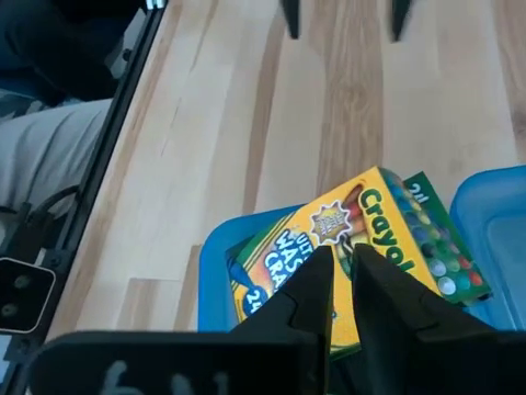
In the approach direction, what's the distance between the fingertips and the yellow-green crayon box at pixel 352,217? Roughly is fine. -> 0.06 metres
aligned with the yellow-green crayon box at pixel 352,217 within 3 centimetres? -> yes
